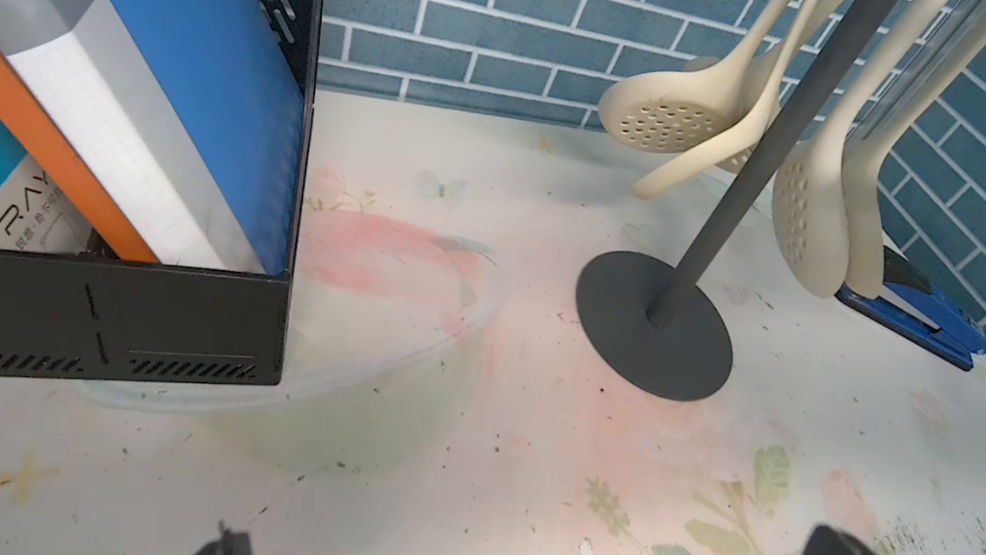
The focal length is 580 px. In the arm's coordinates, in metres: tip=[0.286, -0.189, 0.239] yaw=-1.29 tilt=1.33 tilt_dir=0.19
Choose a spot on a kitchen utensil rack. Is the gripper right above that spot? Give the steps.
Kitchen utensil rack: at (818, 80)
Spot straight below the gripper: below the picture
Offset right in the picture ≈ 0.184 m
Offset up in the picture ≈ 0.262 m
Picture right, in the arm's axes = (cos(yaw), sin(yaw)) = (cos(-1.29), sin(-1.29)) = (0.277, -0.961)
Picture up, in the arm's axes = (-sin(yaw), cos(yaw)) = (0.961, 0.277)
Move = offset right × picture right + offset up × picture up = 0.184 × (0.277, -0.961) + 0.262 × (0.961, 0.277) = (0.303, -0.104) m
New position = tip + move = (0.286, -0.189) + (0.303, -0.104) = (0.589, -0.293) m
Distance to move = √(0.303² + (-0.104)²) = 0.320 m
Lined up (within 0.02 m)? 0.320 ≥ 0.02, so no
